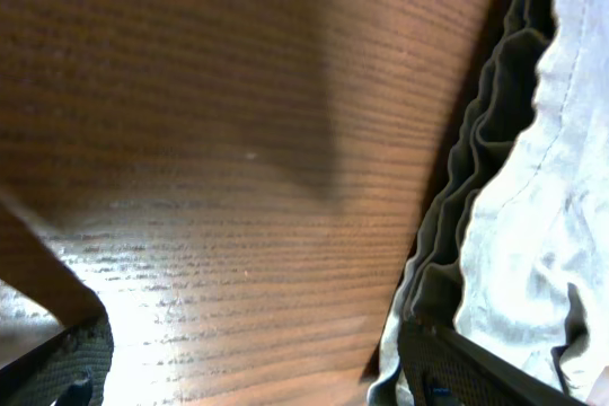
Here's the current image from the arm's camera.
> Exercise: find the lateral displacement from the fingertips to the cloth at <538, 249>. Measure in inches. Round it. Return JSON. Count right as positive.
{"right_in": 5}
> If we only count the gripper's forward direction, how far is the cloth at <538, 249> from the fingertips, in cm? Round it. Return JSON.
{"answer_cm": 7}
